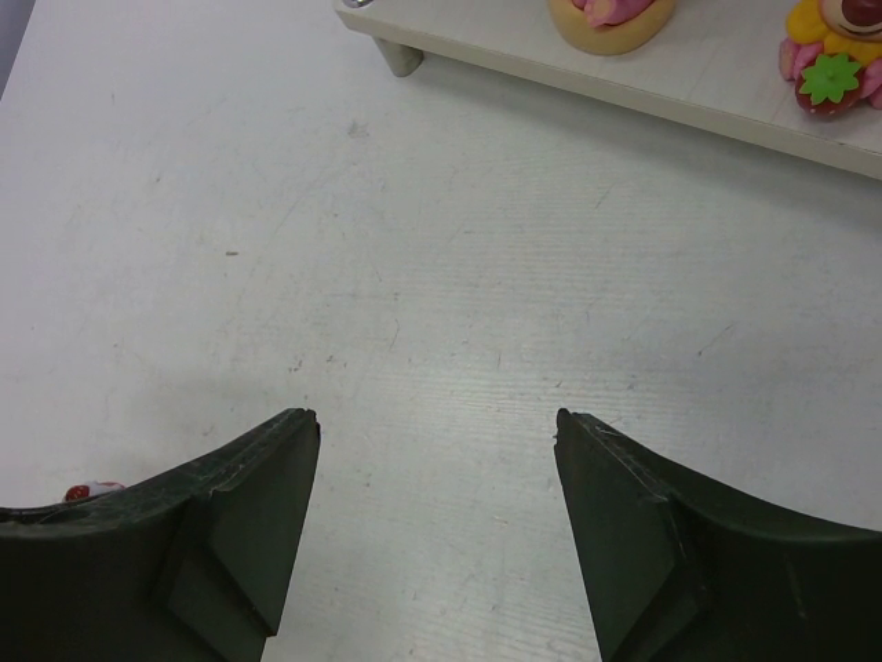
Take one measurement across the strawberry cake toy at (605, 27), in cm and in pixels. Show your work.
Real span ~ 4.6 cm
Opposite edges: (557, 27), (660, 27)
Apparent span = 660 - 557 = 103 px
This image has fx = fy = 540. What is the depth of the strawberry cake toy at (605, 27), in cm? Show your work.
Depth = focal length * real span / apparent span = 540 * 4.6 / 103 = 24.1 cm
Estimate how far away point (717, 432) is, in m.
0.253
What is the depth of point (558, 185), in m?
0.317
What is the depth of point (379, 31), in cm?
32.6
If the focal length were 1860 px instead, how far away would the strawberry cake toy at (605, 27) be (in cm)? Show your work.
Depth = focal length * real span / apparent span = 1860 * 4.6 / 103 = 83.1 cm
